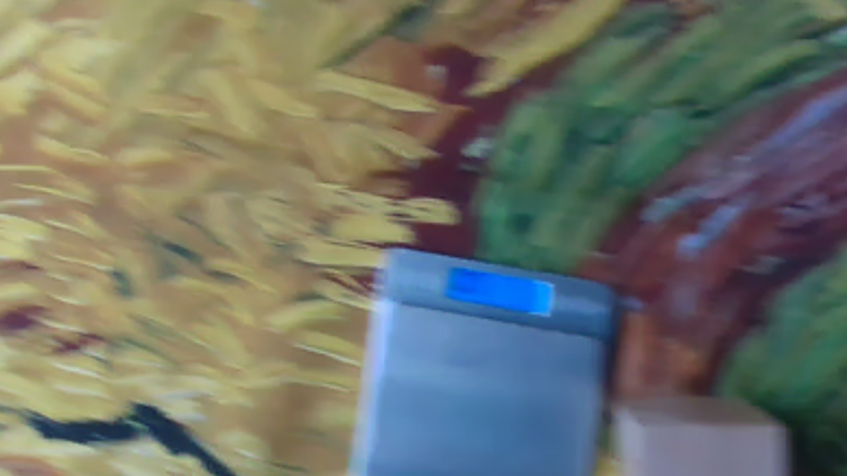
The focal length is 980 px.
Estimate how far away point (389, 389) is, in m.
0.439
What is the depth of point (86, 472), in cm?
46.0
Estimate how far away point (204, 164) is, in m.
0.453
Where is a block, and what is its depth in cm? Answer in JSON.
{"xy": [706, 446], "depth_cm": 39.1}
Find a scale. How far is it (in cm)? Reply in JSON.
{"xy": [487, 367], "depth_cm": 43.7}
